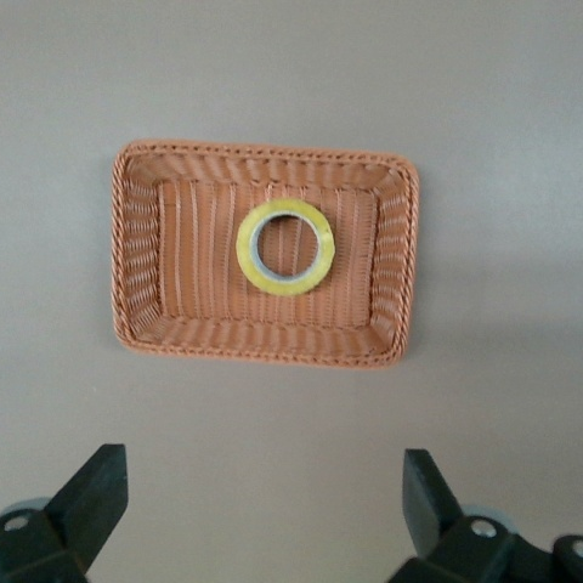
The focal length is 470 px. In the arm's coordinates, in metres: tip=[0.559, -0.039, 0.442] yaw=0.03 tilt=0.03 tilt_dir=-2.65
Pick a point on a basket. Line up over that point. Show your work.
Basket: pixel (134, 254)
Spot straight below the gripper: (297, 310)
Offset right in the picture ~ -0.191 m
Offset up in the picture ~ 0.076 m
Picture right, in the arm's axes = (cos(yaw), sin(yaw)) = (cos(0.03), sin(0.03)) = (1.000, 0.030)
Picture up, in the arm's axes = (-sin(yaw), cos(yaw)) = (-0.030, 1.000)
Move = offset right * picture right + offset up * picture up = -0.191 * (1.000, 0.030) + 0.076 * (-0.030, 1.000) = (-0.193, 0.070) m
Goal = tip + move = (0.559, -0.039) + (-0.193, 0.070) = (0.366, 0.031) m
Distance to move = sqrt((-0.193)**2 + 0.070**2) = 0.205 m
Lined up to begin with (within 0.02 m)? 0.205 >= 0.02, so no
